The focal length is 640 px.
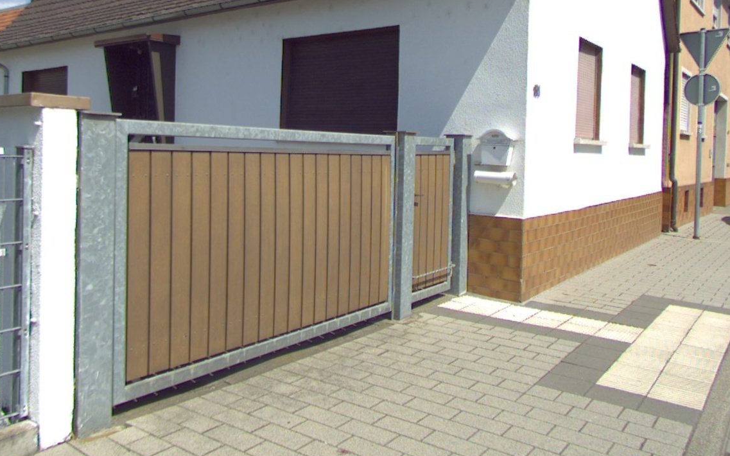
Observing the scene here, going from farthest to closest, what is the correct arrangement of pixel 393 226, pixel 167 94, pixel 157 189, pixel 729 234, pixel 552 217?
pixel 729 234
pixel 167 94
pixel 552 217
pixel 393 226
pixel 157 189

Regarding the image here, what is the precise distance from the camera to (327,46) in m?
8.05

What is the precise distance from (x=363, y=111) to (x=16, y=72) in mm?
8558

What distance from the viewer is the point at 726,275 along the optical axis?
884cm

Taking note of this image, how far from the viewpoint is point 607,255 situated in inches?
369

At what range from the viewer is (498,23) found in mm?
6645

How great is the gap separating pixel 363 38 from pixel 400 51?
0.69 meters

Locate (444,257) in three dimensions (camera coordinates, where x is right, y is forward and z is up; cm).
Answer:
(78, 667, -28)

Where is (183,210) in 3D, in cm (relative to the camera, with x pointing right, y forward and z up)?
(-109, 371, 9)

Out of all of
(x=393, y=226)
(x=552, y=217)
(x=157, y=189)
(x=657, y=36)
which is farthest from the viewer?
(x=657, y=36)

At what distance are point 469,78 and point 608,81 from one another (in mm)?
3257

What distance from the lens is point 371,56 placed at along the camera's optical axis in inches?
302

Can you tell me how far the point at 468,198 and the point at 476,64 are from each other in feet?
4.51

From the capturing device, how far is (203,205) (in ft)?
12.5

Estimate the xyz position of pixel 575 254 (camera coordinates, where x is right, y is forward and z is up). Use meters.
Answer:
(2.48, 8.09, -0.28)

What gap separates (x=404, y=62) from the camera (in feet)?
23.9

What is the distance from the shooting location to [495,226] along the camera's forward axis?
22.5ft

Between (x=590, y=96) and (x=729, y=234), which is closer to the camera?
(x=590, y=96)

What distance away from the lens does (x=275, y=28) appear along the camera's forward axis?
327 inches

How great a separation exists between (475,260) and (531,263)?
0.56 metres

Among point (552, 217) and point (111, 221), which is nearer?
point (111, 221)

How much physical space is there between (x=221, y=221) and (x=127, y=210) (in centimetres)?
71

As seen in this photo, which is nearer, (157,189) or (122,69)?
(157,189)
